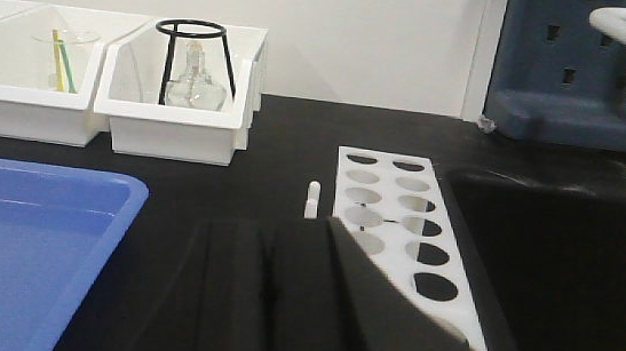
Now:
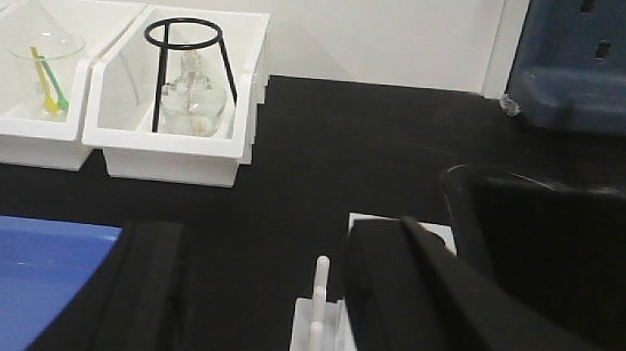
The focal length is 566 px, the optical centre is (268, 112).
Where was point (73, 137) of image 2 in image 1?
[85, 106]
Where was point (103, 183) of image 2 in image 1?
[107, 155]
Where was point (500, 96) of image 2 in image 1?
[477, 118]
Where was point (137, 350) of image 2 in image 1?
on the gripper
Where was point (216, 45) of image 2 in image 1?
[220, 39]
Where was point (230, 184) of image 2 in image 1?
[226, 163]
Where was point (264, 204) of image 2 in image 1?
[258, 178]
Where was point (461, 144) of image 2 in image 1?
[442, 150]
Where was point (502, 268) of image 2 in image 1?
[479, 235]
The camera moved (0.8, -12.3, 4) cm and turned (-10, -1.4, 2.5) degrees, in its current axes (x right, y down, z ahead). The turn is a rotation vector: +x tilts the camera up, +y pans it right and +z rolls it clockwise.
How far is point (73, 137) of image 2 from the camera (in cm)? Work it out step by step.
Same point in image 1: (85, 106)
Lens distortion: small
Without the rotation = (85, 106) rotated by (10, 1.4, -2.5) degrees = (95, 14)
Disparity in y = 14 - 137 = -123 px
Pixels from centre = 14 - 112 = -98 px
Depth = (focal length * move down - pixels from centre * move ahead) / disparity = (566 * (-12.3) - (-98) * 4) / (-123) = (-6961.8 - (-392)) / (-123) = -6569.8 / (-123) = 53.4 cm
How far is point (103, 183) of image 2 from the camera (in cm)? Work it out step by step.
Same point in image 1: (107, 155)
Lens distortion: small
Without the rotation = (107, 155) rotated by (10, 1.4, -2.5) degrees = (122, 63)
Disparity in y = 63 - 183 = -120 px
Pixels from centre = 63 - 112 = -49 px
Depth = (focal length * move down - pixels from centre * move ahead) / disparity = (566 * (-12.3) - (-49) * 4) / (-120) = (-6961.8 - (-196)) / (-120) = -6765.8 / (-120) = 56.4 cm
